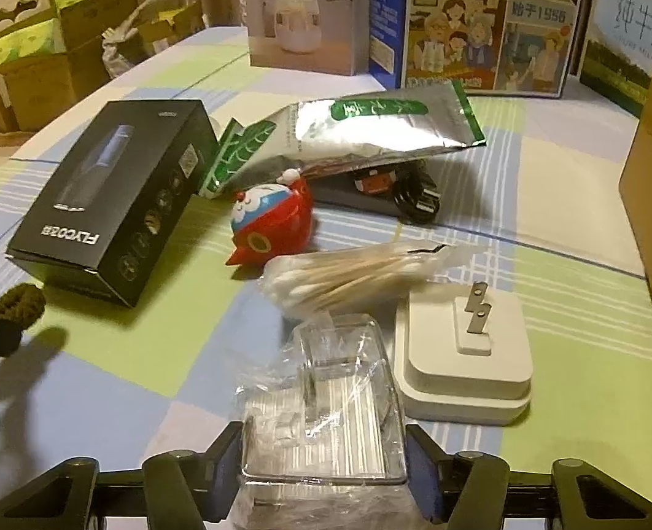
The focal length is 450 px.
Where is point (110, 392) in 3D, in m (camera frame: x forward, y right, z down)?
(0.199, -0.104, 0.059)

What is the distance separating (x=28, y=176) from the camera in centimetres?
36.7

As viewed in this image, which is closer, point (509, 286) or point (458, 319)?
point (458, 319)

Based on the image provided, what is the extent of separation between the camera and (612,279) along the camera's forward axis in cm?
25.8

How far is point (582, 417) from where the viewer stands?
7.32 inches

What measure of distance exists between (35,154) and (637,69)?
70.4cm

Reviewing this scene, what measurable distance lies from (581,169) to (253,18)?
1.277ft

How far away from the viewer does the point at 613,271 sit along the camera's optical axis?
0.263 metres

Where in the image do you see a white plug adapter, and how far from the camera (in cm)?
(464,354), 18.8 cm

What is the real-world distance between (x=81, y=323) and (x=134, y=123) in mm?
125

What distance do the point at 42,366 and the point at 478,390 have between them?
8.62 inches

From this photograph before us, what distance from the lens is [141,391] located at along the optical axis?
20.0 cm

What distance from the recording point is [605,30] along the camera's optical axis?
47.6 centimetres

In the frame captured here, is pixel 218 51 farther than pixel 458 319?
Yes

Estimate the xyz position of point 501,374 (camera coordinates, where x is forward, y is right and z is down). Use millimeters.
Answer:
(180, 74, 45)

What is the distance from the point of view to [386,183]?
0.969ft

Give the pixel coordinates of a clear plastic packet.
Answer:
[326, 422]

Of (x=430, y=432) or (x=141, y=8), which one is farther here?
(x=141, y=8)

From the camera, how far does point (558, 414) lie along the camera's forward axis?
18.9cm

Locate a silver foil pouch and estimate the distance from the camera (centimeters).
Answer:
[363, 136], 28.0 centimeters
